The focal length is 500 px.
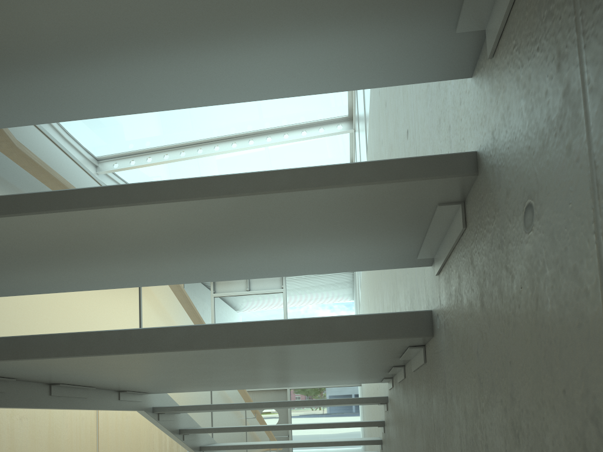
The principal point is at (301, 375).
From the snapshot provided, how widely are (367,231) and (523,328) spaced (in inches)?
18.5

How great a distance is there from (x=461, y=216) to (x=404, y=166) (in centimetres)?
15

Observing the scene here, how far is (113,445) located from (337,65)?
9445 mm

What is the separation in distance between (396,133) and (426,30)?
1.31m

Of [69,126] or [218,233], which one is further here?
[69,126]

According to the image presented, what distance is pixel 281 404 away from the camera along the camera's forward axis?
3.16 meters

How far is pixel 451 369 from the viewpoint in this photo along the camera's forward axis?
3.49 feet

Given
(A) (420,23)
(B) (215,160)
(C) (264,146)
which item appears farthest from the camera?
(B) (215,160)

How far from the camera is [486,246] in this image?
2.47 feet

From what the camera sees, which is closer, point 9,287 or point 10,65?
point 10,65

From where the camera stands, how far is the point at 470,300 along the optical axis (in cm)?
87

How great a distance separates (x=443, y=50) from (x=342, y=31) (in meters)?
0.16

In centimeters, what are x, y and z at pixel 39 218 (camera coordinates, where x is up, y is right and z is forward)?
(27, -46, 87)

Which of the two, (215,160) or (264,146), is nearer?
(264,146)

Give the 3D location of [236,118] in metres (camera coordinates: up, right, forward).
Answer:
(4.10, -1.04, 7.97)

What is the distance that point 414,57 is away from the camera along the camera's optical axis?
737 mm

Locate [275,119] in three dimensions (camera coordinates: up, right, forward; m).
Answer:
(4.16, -0.42, 8.13)

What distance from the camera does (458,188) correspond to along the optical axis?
2.70 ft

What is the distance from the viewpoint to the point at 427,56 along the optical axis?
737mm

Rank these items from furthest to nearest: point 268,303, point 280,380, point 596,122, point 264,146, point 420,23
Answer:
point 268,303 → point 264,146 → point 280,380 → point 420,23 → point 596,122

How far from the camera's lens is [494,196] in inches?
27.5

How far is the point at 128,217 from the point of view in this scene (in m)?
0.88

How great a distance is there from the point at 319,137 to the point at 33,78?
846 cm
